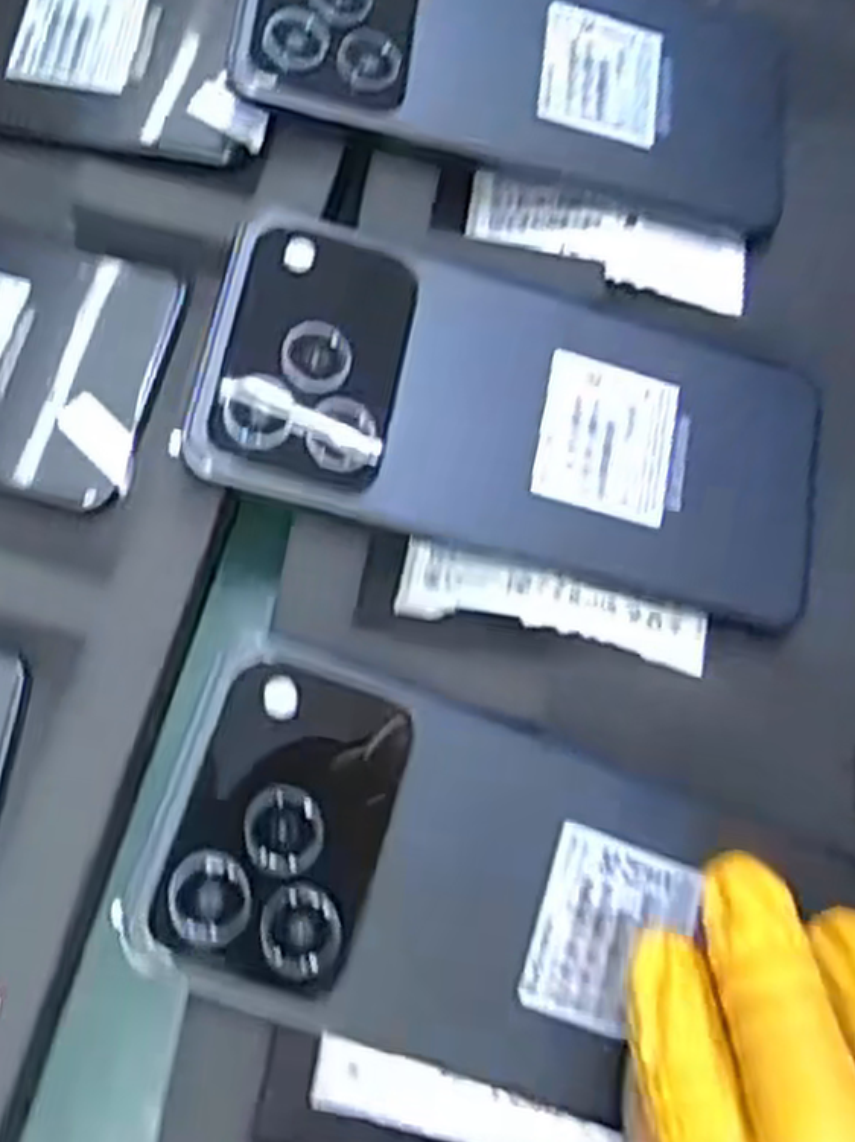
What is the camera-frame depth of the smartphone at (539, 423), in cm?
29.1
